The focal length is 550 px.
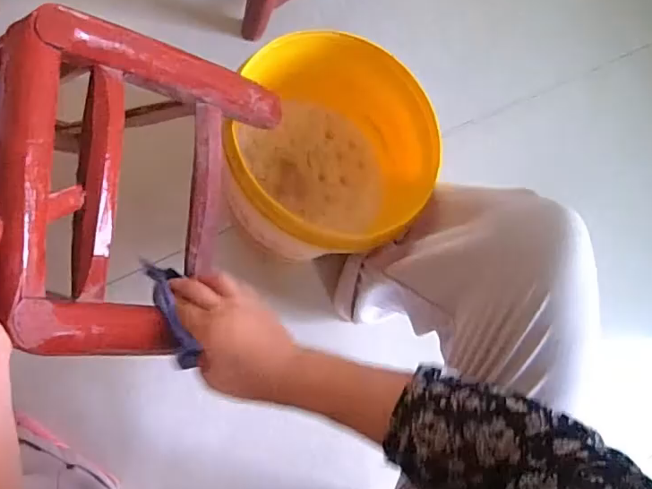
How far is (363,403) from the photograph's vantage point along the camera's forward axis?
0.39 m

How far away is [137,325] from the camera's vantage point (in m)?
0.43

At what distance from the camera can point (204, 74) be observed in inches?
19.39

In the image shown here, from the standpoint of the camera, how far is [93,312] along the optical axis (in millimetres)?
394

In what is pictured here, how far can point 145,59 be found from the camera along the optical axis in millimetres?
426

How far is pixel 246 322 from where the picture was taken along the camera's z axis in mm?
442

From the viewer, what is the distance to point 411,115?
0.70m

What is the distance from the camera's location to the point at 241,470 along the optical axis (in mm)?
773

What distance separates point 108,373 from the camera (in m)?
0.72
